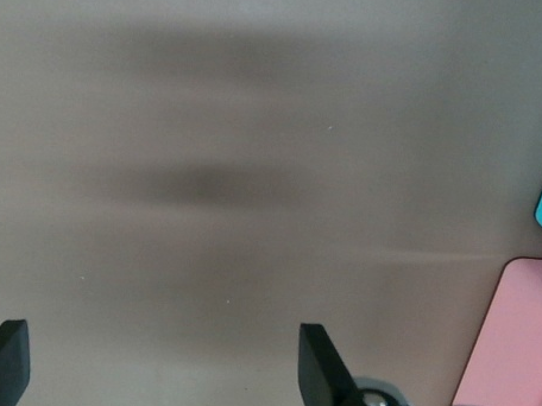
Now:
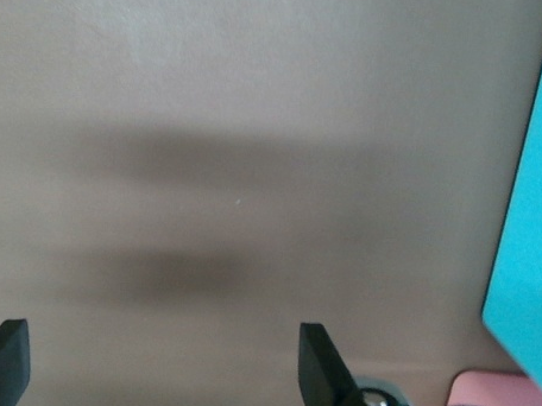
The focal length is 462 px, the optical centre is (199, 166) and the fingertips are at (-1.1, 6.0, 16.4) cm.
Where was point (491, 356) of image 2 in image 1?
[541, 247]
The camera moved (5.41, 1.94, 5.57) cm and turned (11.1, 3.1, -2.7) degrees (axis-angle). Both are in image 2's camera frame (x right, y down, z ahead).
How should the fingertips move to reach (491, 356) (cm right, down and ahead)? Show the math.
Match in image 1: (541, 247)
Lens distortion: small, but there's too little parallax to triangulate reliably
Depth by eye ≈ 30.1 cm
Right of the camera ≈ 19.3 cm
Down from the camera ≈ 12.6 cm
From the fingertips = (right, down, depth) − fingertips = (19.3, 12.6, 30.1) − (-1.1, 6.0, 16.4) = (20.4, 6.6, 13.7) cm
If I closed now, would that point be between the fingertips? no
